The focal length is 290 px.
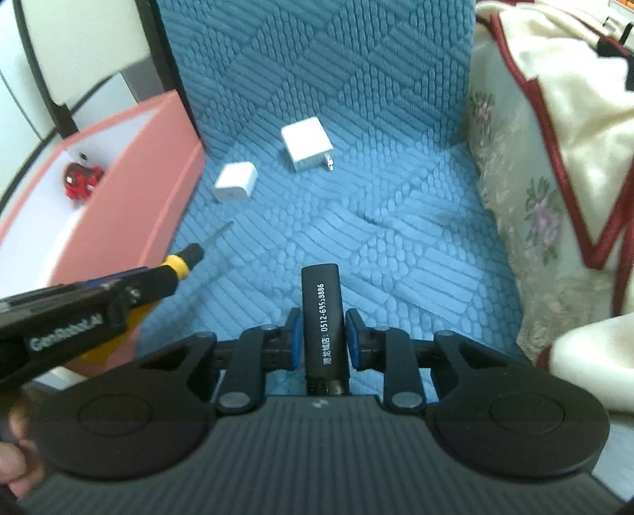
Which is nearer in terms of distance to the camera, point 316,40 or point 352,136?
point 316,40

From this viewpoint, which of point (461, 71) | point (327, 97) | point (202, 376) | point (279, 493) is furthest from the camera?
point (327, 97)

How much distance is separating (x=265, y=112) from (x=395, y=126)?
15.2cm

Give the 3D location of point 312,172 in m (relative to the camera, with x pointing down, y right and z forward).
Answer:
(-0.083, -0.009, 0.309)

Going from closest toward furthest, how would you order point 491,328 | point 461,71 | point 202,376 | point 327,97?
point 202,376, point 491,328, point 461,71, point 327,97

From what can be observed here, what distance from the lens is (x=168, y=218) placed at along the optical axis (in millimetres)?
275

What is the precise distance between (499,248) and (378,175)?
0.470 feet

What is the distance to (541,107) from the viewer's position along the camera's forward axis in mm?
136

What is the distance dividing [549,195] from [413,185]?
0.461 ft

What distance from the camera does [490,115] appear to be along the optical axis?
9.28 inches

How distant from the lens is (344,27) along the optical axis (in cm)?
23.4

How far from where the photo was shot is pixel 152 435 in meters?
0.04

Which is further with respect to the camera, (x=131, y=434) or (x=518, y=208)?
(x=518, y=208)

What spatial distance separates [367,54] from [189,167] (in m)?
0.23

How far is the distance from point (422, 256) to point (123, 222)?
0.26 m

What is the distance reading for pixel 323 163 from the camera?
1.026 feet

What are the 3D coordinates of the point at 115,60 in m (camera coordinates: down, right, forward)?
(-0.263, -0.285, 0.268)

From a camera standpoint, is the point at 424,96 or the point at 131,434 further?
the point at 424,96

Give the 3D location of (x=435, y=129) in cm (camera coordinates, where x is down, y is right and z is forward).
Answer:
(-13.8, 13.2, 30.2)

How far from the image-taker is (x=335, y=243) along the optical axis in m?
0.25

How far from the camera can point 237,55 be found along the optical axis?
0.868 feet

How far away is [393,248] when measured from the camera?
0.24 metres

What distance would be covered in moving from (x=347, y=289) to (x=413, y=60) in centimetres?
23.9
